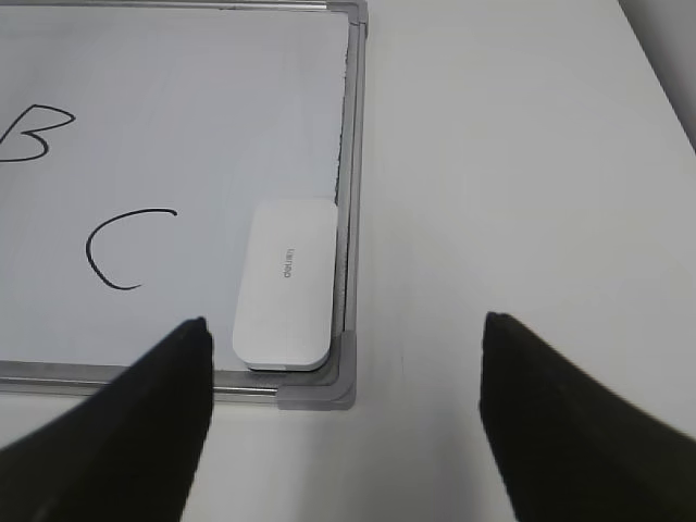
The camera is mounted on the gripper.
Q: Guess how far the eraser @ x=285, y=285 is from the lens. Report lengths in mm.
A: Estimated at 374 mm.
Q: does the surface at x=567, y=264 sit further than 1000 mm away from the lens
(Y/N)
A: N
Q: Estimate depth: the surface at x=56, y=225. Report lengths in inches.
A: Roughly 16.1 in.
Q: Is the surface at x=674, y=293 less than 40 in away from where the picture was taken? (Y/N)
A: Y
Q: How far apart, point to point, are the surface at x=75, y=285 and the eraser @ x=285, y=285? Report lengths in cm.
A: Approximately 14.7 cm.
